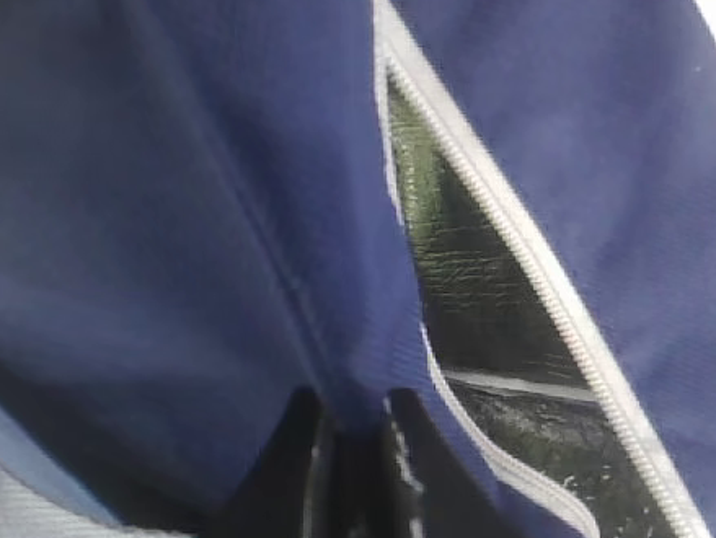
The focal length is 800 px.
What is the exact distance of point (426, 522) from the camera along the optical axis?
83mm

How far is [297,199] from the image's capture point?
9.8 centimetres

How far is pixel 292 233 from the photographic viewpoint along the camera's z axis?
0.324 feet

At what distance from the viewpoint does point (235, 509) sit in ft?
0.28

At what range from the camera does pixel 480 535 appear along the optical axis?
0.08m

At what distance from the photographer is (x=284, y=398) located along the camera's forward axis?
0.12 metres

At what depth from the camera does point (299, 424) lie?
4.06 inches

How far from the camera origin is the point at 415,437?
10.0cm
